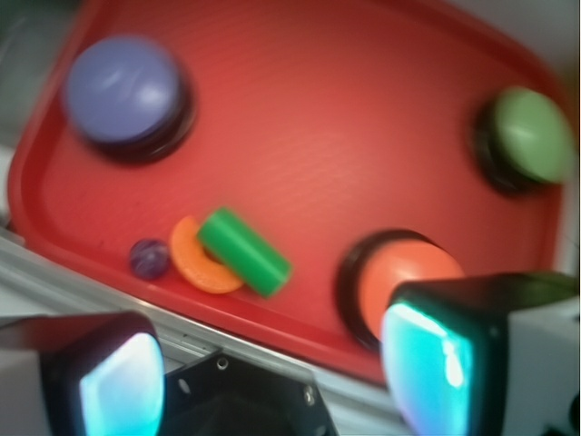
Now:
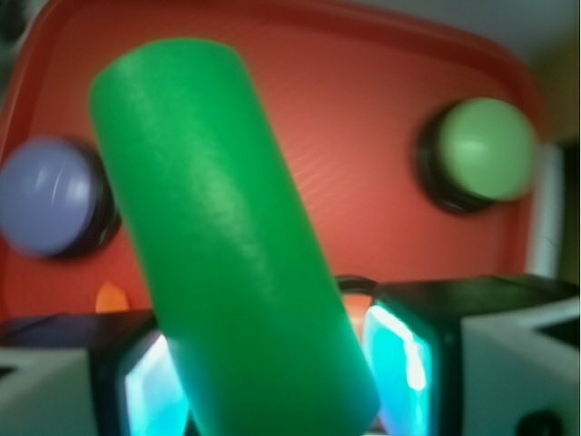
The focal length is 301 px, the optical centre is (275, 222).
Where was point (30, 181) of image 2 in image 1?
[101, 72]
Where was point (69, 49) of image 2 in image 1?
out of view
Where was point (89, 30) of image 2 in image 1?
out of view
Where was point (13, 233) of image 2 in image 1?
[71, 120]
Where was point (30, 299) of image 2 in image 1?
[67, 200]
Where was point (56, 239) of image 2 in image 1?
[118, 132]
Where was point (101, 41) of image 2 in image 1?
out of view
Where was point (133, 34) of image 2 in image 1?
out of view
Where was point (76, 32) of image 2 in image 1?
out of view
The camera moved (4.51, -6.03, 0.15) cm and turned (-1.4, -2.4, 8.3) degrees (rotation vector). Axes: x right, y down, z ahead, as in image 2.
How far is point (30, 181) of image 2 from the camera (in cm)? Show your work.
Same point in image 1: (101, 72)
Lens distortion: too large to triangulate
Estimated depth ≈ 19.4 cm
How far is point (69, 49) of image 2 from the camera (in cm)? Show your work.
Same point in image 1: out of view, so can't triangulate
Estimated depth ≈ 23.6 cm
